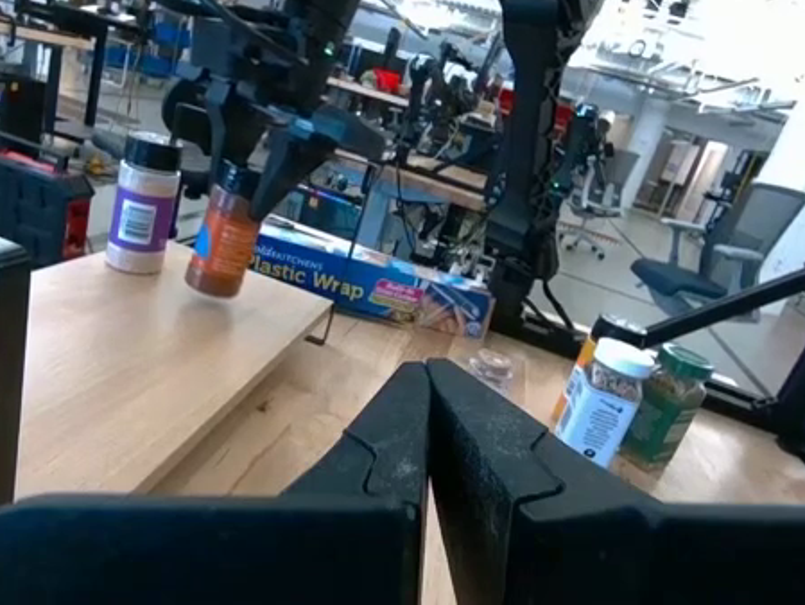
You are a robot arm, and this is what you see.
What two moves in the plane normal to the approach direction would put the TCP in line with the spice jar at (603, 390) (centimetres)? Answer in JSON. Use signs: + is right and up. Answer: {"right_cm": 17.4, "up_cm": -17.6}
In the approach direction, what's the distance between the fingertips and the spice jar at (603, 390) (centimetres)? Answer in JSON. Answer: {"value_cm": 30.3}
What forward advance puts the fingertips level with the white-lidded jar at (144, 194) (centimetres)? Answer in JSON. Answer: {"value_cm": 36.4}
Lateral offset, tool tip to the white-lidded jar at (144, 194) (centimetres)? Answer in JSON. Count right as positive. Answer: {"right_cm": -19.0}
